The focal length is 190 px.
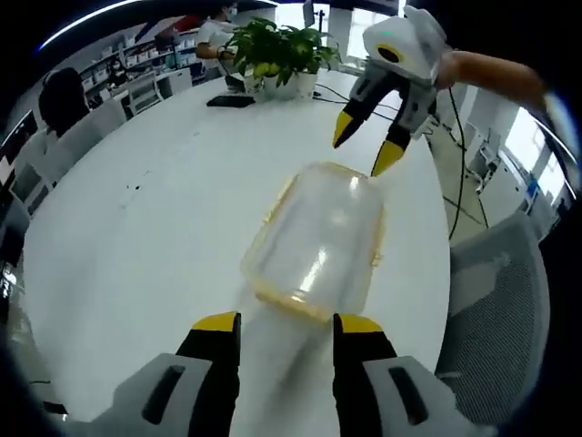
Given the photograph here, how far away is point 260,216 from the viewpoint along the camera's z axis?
270 millimetres

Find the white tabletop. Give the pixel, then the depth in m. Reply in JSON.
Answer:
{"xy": [165, 208], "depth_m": 0.266}

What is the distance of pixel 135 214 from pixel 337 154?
1.346 ft

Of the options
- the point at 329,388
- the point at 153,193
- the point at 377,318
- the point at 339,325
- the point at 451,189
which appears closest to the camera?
the point at 339,325

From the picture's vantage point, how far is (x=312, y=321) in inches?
7.47

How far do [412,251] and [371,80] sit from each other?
9.77 inches

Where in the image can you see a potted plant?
(277,53)

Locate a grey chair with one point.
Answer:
(506,300)

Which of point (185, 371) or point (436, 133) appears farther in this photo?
point (436, 133)

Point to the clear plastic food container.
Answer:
(316, 238)

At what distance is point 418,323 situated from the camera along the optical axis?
18.5 cm

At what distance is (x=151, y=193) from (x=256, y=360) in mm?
320

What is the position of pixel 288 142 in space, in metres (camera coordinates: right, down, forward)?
(0.000, -0.179, 0.395)

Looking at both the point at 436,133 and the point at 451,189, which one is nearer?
the point at 451,189

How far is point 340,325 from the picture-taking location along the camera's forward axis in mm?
96

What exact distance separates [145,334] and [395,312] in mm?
307

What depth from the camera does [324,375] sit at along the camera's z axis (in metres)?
0.153

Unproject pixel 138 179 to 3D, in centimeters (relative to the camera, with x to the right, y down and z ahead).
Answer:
(-31.6, -9.5, 30.8)

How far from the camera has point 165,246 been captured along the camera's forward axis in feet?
0.749

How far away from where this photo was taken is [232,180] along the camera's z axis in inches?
12.24

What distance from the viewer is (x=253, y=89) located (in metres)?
0.572
